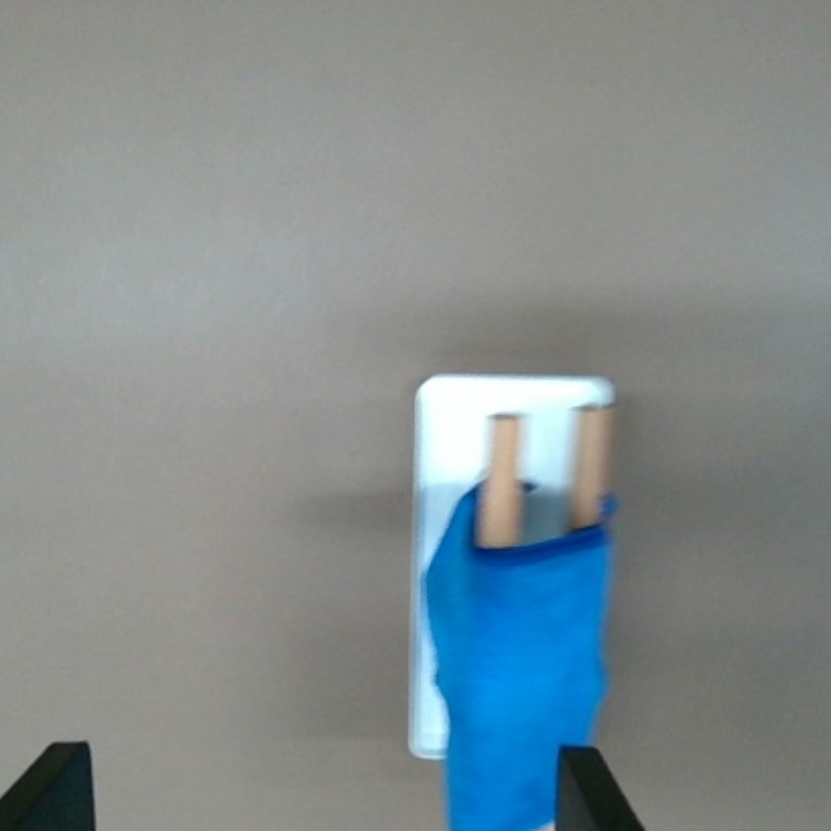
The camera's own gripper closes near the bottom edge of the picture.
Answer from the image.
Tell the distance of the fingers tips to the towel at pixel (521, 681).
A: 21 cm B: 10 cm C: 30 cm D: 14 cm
A
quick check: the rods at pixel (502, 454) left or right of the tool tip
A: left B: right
B
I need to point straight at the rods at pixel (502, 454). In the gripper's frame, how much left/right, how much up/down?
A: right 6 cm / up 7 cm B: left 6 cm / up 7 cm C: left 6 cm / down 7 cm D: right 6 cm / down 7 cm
A
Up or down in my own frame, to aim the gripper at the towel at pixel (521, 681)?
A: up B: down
B
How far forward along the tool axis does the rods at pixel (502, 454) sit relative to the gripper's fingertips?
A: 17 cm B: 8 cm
A
